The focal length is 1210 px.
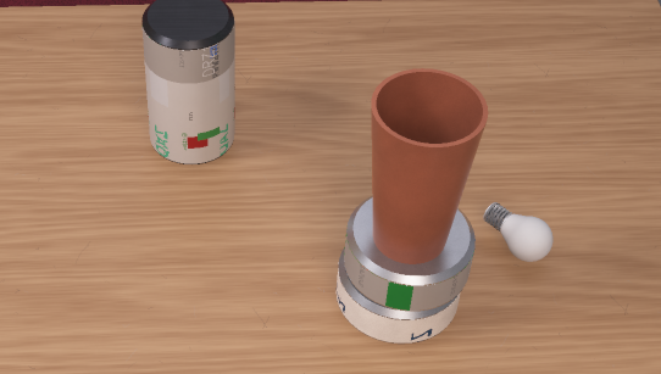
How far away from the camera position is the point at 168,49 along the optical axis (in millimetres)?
839

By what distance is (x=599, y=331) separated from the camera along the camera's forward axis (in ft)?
2.738

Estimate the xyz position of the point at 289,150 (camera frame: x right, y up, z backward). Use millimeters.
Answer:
(-32, 29, -941)

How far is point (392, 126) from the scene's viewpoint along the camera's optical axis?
2.459ft

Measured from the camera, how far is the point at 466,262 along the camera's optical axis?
783mm

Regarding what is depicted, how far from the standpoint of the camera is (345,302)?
81.5 cm

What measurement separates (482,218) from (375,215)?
6.39 inches

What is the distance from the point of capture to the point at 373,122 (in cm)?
70.6

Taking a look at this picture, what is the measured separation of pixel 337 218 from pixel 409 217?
0.162 m

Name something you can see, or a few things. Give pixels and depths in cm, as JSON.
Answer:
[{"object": "can", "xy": [189, 76], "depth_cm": 85.4}, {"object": "cup", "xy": [416, 169], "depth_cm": 70.2}, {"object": "bulb", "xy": [521, 233], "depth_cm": 85.5}]

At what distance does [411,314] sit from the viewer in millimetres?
793

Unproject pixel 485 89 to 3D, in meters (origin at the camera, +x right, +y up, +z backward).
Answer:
(0.129, 0.081, -1.004)

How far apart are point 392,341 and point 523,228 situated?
0.129 m

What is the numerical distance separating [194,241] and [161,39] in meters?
0.147

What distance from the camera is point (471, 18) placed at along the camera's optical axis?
3.507ft
